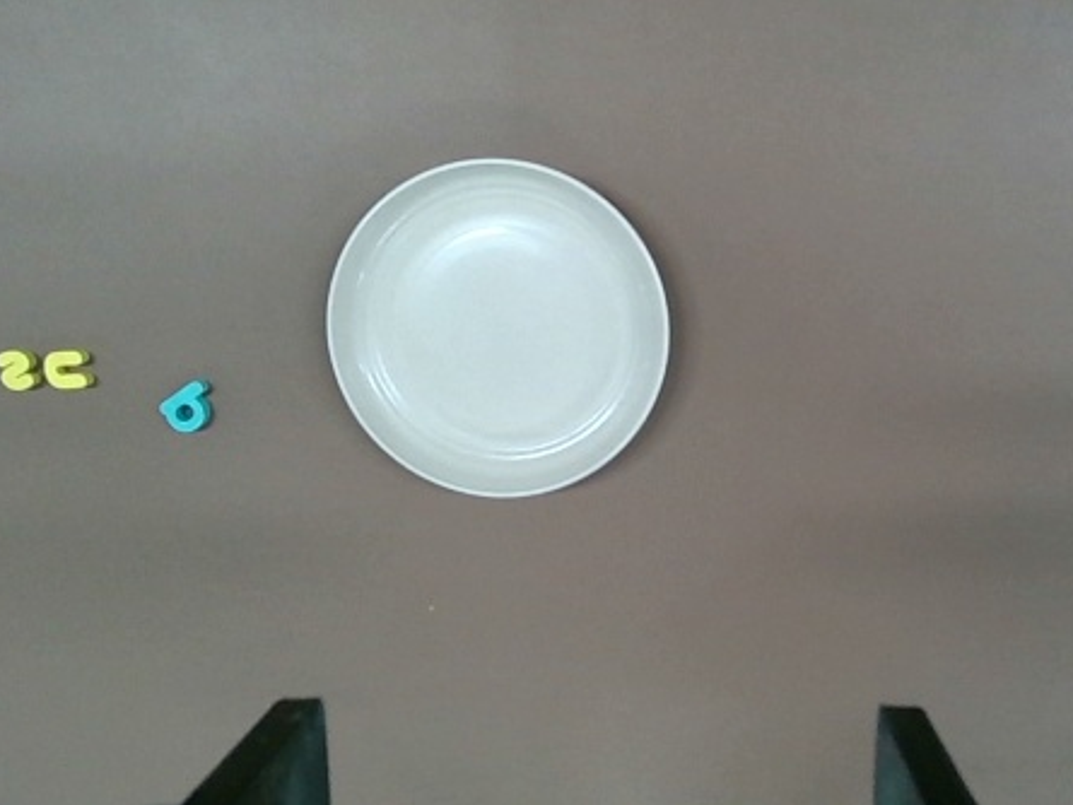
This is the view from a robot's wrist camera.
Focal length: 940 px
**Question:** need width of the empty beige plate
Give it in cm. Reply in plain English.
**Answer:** 20.0cm, roughly.

